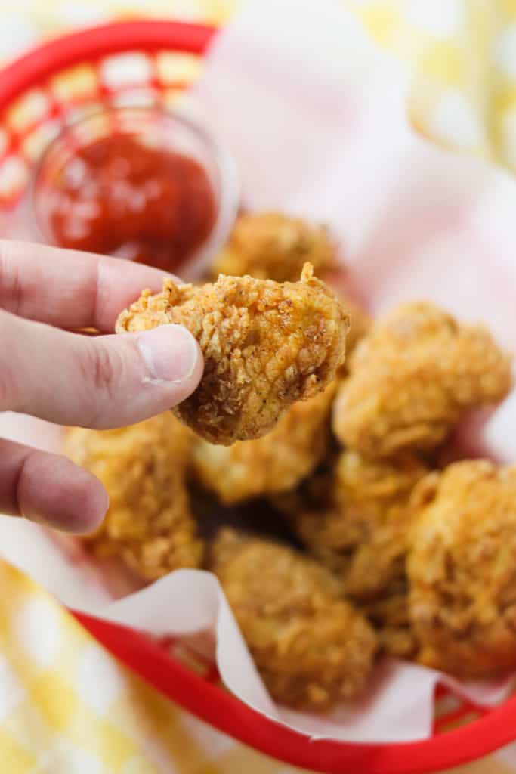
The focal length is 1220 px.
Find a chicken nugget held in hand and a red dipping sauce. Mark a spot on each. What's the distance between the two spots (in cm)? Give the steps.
Chicken nugget held in hand: pixel (248, 348), depth ≈ 25.2 cm
Red dipping sauce: pixel (131, 201), depth ≈ 37.7 cm
Offset across the image ≈ 6.2 cm
Depth offset = 37.7 − 25.2 = 12.5 cm
Straight-line distance = √(offset across the image² + depth offset²) = √(6.2² + 12.5²) = 14.0 cm
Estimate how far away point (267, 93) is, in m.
0.403
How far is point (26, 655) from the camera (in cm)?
34.2
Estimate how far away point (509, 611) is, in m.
0.325
